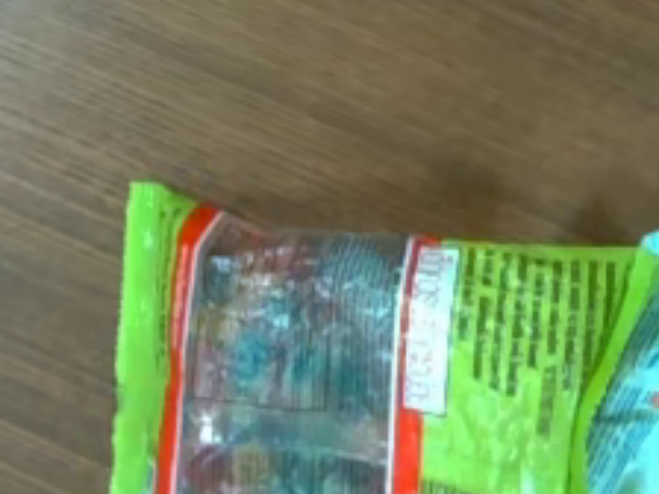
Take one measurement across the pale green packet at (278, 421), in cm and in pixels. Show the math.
Real size ≈ 13.4 cm
Opposite edges: (117, 400), (578, 461)
Size in pixels = √((578 − 117)² + (461 − 400)²) = 465 px
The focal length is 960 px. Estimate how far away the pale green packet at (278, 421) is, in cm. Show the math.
Depth = focal length × real size ÷ size in pixels = 960 × 13.4 ÷ 465 = 27.7 cm
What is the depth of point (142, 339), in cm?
28.7
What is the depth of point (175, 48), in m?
0.320
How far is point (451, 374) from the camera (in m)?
0.265
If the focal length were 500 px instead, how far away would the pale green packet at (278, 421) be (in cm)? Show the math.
Depth = focal length × real size ÷ size in pixels = 500 × 13.4 ÷ 465 = 14.4 cm
